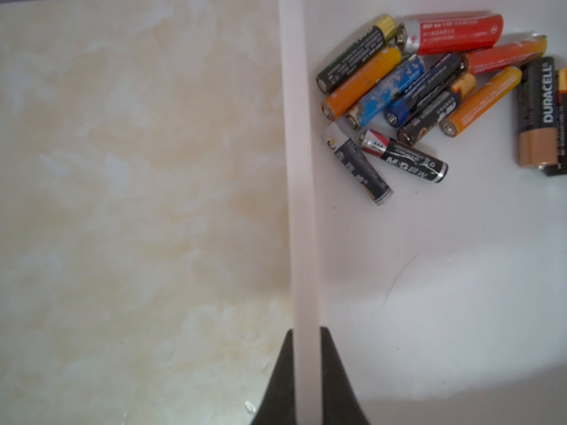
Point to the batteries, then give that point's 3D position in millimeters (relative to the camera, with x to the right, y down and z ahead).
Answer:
(430, 84), at (74, -60, 115)

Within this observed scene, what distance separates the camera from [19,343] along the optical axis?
0.13m

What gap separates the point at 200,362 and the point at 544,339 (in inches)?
6.91

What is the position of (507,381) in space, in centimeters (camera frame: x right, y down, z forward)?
(11.4, 8.1, 11.6)

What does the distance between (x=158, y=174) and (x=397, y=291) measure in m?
0.13

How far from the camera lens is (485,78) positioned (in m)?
0.12

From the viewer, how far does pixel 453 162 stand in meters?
0.12

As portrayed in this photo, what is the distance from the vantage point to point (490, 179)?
120mm

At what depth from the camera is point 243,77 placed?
126 mm

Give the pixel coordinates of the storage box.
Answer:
(299, 182)

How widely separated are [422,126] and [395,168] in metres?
0.02

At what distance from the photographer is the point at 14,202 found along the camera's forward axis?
129 mm

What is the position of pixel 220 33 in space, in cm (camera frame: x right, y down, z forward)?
(-3.2, -8.5, 12.7)

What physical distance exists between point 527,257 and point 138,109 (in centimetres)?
21.1

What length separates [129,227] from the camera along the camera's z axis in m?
0.13

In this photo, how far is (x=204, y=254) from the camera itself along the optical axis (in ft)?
0.41
